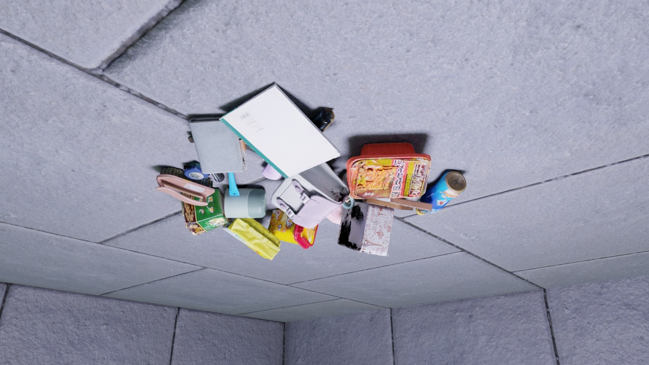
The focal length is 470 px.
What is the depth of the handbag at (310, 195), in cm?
114.1
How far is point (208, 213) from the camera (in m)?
1.24
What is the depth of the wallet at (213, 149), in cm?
98.3
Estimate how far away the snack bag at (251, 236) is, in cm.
141.2
